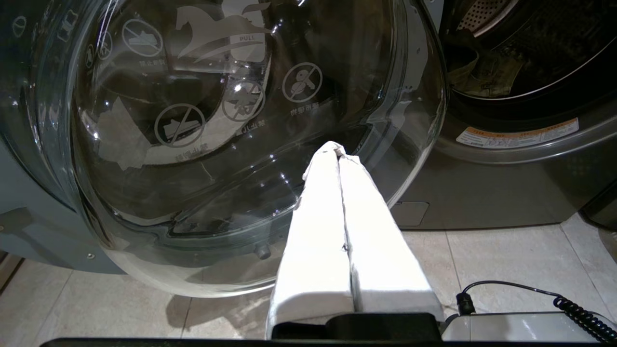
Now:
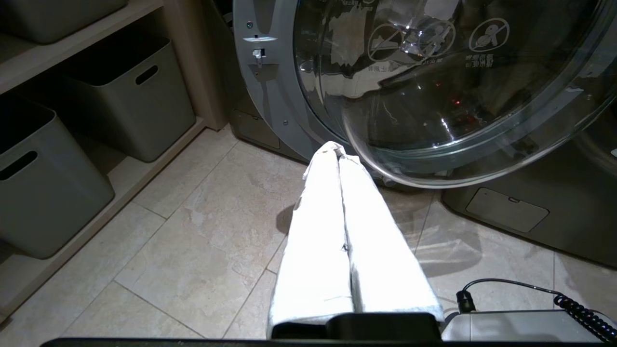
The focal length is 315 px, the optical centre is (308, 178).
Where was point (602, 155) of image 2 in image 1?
[449, 144]
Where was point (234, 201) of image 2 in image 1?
[107, 312]
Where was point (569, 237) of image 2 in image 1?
[451, 217]
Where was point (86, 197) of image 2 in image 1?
out of view
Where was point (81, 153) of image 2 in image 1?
out of view
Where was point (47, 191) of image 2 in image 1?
out of view
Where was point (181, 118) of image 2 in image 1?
out of view
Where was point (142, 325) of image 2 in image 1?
out of view
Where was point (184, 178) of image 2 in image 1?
[26, 309]
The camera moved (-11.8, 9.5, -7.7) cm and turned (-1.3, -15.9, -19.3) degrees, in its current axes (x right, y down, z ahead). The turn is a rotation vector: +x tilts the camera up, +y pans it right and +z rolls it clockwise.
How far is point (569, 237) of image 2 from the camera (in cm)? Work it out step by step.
In image 1: (451, 217)
Lens distortion: small
Corrected for the turn = (451, 217) rotated by (1.3, 15.9, 19.3) degrees = (547, 286)
Shift in y = 286 - 237 = 49 px
Pixels from centre = 286 - 178 = 108 px
Depth = (focal length · move down - pixels from centre · move ahead) / shift = (315 · 9.5 - 108 · (-7.7)) / 49 = (2992.5 - (-831.6)) / 49 = 3824.1 / 49 = 78.0 cm
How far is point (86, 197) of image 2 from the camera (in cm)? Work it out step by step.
In image 1: out of view, so can't triangulate
Depth ≈ 82.6 cm
